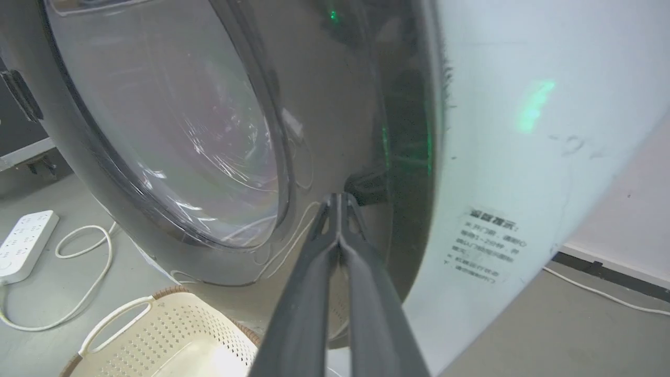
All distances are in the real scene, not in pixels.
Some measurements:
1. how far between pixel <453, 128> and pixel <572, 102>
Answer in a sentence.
The estimated distance from pixel <572, 102> to pixel <453, 128> is 4.1 centimeters.
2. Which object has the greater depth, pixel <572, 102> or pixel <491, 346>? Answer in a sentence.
As for pixel <572, 102> and pixel <491, 346>, the farther away is pixel <491, 346>.
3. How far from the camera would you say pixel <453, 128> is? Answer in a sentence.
Pixel <453, 128> sits 11.2 centimeters from the camera.
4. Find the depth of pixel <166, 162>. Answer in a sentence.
The depth of pixel <166, 162> is 30.5 centimeters.
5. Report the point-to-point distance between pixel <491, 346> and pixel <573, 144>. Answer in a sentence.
Going straight from pixel <491, 346> to pixel <573, 144> covers 61.1 centimeters.
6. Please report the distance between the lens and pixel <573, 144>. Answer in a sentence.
Measured from the camera, pixel <573, 144> is 9.3 centimeters away.
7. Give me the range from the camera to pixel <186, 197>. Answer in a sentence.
The range from the camera to pixel <186, 197> is 31.3 centimeters.
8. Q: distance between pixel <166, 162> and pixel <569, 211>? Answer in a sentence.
Going straight from pixel <166, 162> to pixel <569, 211> covers 36.4 centimeters.
